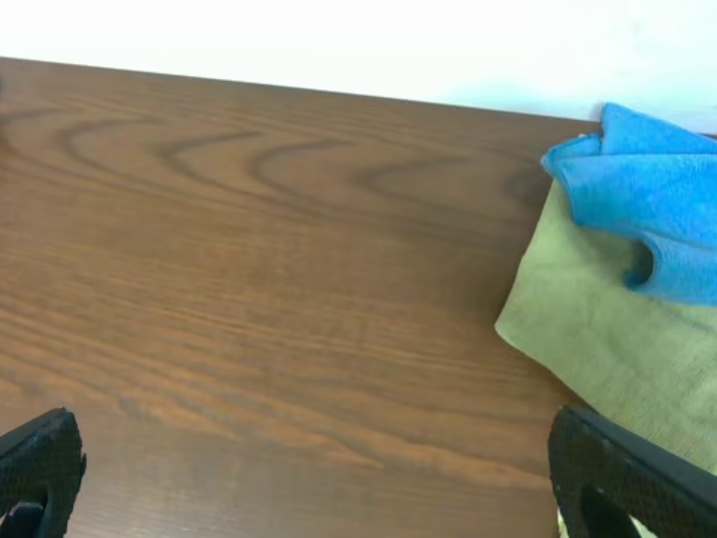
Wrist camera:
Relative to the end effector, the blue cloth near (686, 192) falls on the right.
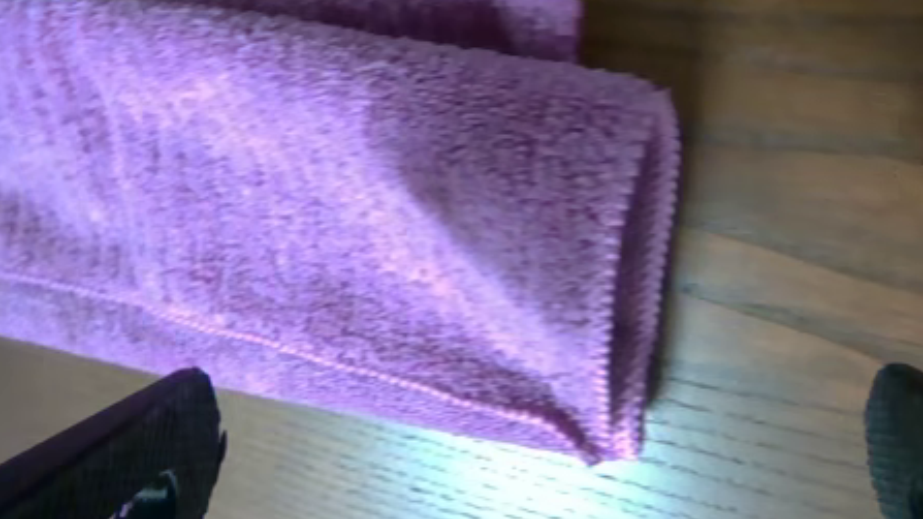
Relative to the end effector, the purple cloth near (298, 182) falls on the left.
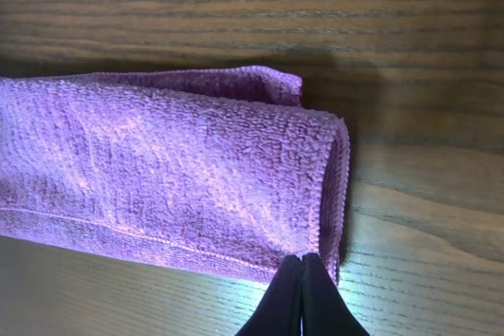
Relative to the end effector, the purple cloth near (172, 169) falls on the left.
